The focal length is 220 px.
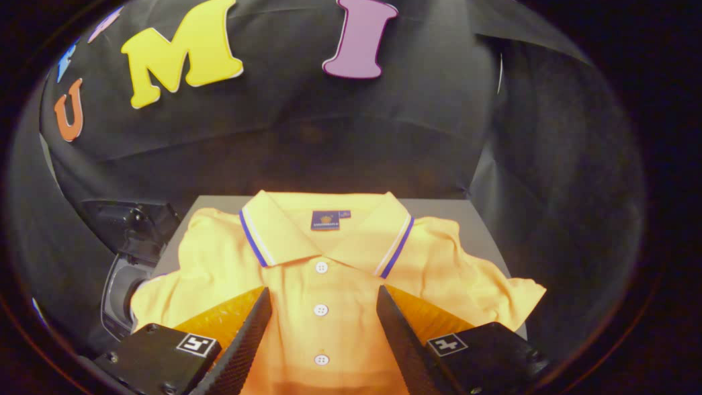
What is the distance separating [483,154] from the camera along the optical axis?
496 mm

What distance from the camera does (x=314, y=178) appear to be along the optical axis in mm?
636

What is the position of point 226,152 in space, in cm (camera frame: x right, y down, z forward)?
(-34.2, -14.8, 52.1)

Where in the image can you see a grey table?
[462,213]

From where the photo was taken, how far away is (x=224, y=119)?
44.8cm

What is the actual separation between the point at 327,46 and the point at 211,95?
0.997ft

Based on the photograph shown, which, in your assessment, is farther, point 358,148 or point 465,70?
point 358,148

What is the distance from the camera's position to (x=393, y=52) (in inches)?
14.94

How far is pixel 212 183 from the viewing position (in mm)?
588

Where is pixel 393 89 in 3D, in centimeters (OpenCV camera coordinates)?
(10.8, -29.5, 44.8)

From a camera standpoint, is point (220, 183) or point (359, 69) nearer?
point (359, 69)

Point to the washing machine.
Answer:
[124, 276]

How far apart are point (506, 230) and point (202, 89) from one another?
0.862 meters

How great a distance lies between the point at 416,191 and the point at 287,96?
0.467m

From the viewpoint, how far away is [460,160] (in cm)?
53.8

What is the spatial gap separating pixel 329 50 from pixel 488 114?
1.390 ft

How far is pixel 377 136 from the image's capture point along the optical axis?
54.0cm

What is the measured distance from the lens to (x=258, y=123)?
480mm
